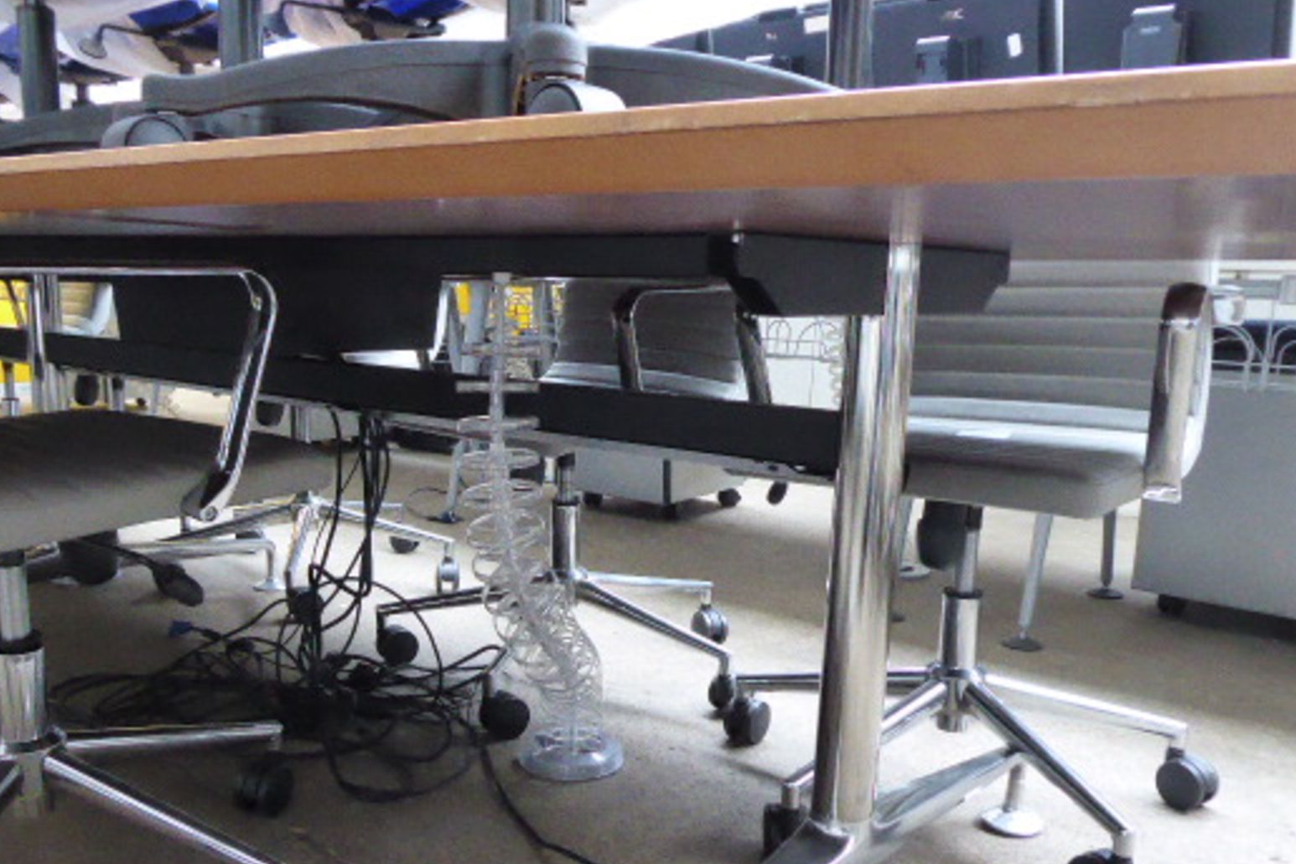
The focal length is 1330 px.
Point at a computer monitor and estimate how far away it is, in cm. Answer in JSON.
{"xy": [1180, 7], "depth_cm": 225.7}
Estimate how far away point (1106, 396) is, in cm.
180.2
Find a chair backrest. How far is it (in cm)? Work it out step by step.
Pixel: (1050, 345)
Edge pixels: (912, 387), (1211, 281)
Span in the image = sqrt((1211 - 912)^2 + (387 - 281)^2) = 317 px
True span ≈ 43.8 cm
Distance from the camera = focal length * true span / span in the image = 1330 * 43.8 / 317 = 183.8 cm
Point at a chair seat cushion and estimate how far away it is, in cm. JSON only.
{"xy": [67, 478], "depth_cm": 137.4}
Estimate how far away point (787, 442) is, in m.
1.48
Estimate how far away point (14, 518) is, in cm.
127.5
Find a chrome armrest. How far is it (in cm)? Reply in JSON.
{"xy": [246, 369], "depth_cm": 133.3}
